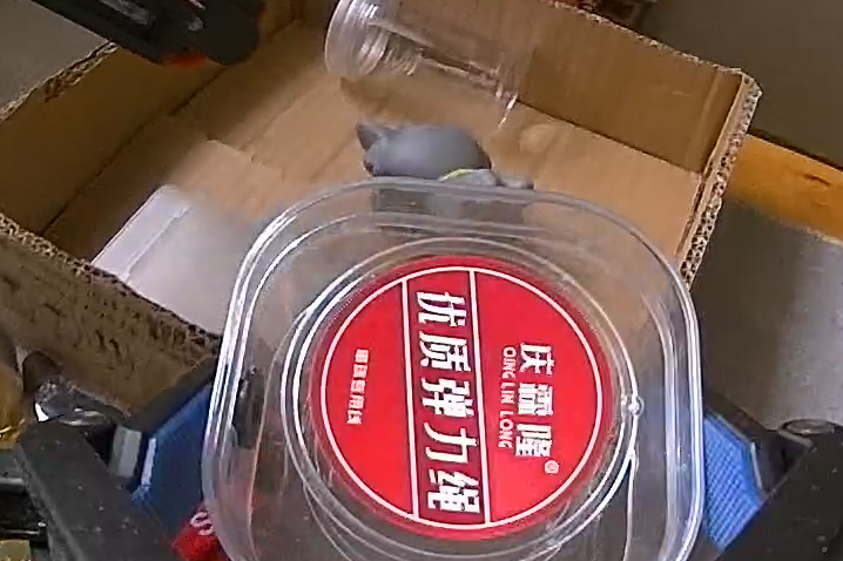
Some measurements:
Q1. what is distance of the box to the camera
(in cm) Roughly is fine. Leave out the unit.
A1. 43

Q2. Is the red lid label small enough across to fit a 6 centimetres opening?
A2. Yes

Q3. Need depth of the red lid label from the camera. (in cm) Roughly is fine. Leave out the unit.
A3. 11

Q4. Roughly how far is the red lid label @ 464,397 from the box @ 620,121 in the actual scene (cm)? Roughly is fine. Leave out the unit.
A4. 33

